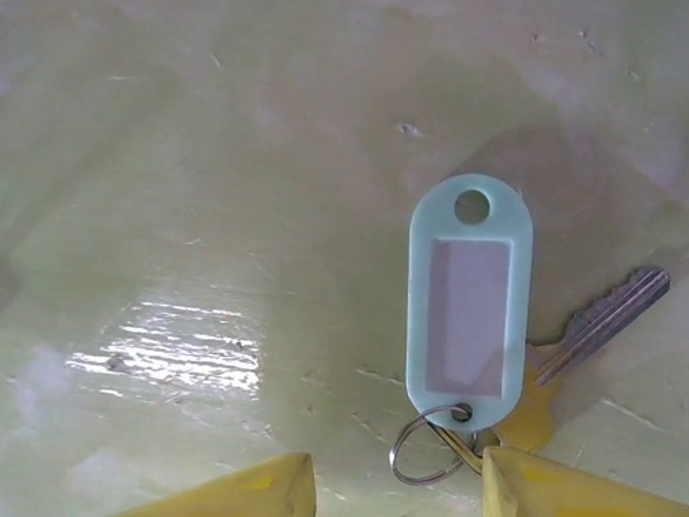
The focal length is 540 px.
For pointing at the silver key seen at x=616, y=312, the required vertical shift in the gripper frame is up.
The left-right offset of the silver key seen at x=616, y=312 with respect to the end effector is 4cm to the right.
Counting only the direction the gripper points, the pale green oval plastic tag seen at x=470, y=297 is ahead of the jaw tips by 2cm.
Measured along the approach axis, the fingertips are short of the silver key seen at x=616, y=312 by 2cm.
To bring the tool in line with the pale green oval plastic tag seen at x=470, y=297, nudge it right.
